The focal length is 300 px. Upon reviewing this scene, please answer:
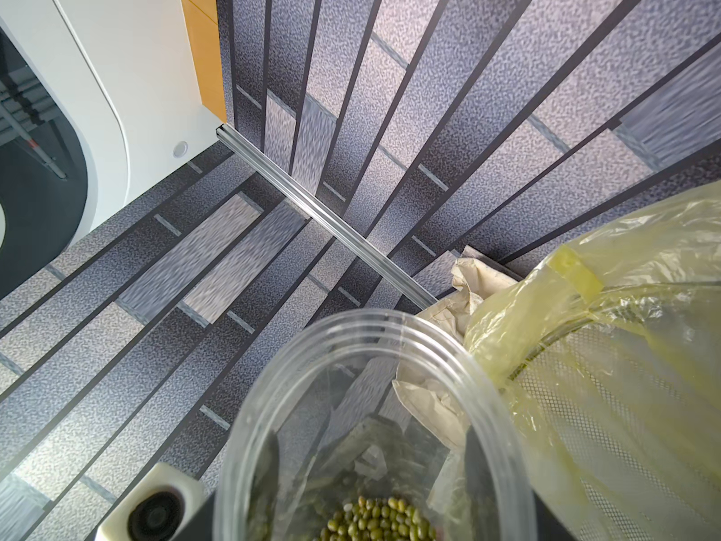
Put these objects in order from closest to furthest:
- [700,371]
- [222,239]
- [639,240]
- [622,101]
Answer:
[639,240]
[700,371]
[622,101]
[222,239]

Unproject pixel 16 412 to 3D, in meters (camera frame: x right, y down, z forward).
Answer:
(-0.598, 0.230, 0.540)

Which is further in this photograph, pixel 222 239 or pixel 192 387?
pixel 222 239

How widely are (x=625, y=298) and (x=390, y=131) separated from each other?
1.500 feet

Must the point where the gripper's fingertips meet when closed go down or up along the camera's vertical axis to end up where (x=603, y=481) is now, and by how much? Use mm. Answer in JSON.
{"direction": "down", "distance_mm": 117}

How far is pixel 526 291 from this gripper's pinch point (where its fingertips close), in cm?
17.0

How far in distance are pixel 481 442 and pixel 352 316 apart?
41 millimetres

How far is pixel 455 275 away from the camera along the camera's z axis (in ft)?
2.01

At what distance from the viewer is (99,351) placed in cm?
60.2

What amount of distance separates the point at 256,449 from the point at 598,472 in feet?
1.04

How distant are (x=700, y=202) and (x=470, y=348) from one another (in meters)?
0.16

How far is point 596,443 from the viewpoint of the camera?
253 mm

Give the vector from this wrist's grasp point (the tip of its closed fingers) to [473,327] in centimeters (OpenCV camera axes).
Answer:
(9.3, -0.6, 15.9)

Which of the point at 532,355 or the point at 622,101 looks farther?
the point at 622,101

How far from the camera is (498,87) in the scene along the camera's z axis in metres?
0.42

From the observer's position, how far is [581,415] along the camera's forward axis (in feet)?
0.84

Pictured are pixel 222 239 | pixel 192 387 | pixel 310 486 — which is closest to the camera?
pixel 310 486

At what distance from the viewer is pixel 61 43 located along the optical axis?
4.384 ft

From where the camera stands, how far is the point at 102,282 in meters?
0.64

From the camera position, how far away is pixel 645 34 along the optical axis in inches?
12.15

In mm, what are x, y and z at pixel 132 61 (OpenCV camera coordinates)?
(-1173, -1006, 1597)

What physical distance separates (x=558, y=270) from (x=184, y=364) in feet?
2.27

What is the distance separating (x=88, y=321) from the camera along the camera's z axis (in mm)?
611

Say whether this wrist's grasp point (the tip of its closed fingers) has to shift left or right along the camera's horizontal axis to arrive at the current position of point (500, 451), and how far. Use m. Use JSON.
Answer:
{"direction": "right", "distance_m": 0.028}

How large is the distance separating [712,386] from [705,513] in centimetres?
14.4

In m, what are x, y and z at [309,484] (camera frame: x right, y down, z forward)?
(-0.013, 0.050, 0.075)
